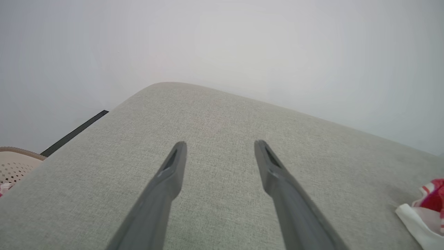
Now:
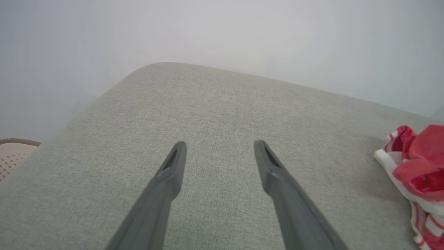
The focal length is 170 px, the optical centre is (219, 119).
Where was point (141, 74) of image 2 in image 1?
[148, 96]
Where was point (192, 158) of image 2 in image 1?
[197, 207]
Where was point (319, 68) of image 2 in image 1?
[330, 97]
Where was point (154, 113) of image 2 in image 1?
[158, 146]
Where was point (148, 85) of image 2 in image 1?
[155, 111]
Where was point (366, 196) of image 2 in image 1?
out of view
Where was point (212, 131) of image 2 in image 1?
[220, 172]
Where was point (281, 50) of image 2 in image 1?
[292, 78]
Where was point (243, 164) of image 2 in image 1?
[253, 217]
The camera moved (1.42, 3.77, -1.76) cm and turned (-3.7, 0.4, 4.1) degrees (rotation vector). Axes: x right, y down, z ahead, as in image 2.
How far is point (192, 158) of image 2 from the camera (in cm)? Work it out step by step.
Match in image 1: (197, 207)
Lens distortion: small
Without the rotation = (197, 207) rotated by (3.7, -0.4, -4.1) degrees = (202, 195)
Disparity in y = 195 - 158 = 37 px
Pixels from centre = 195 - 119 = 76 px
Depth = (focal length × move down - pixels from centre × move ahead) / disparity = (170 × 3.77 - 76 × (-1.76)) / 37 = (640.9 - (-133.76)) / 37 = 774.66 / 37 = 20.9 cm
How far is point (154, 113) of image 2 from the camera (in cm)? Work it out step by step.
Match in image 1: (158, 146)
Lens distortion: small
Without the rotation = (158, 146) rotated by (3.7, -0.4, -4.1) degrees = (159, 139)
Disparity in y = 139 - 113 = 26 px
Pixels from centre = 139 - 119 = 20 px
Depth = (focal length × move down - pixels from centre × move ahead) / disparity = (170 × 3.77 - 20 × (-1.76)) / 26 = (640.9 - (-35.2)) / 26 = 676.1 / 26 = 26.0 cm
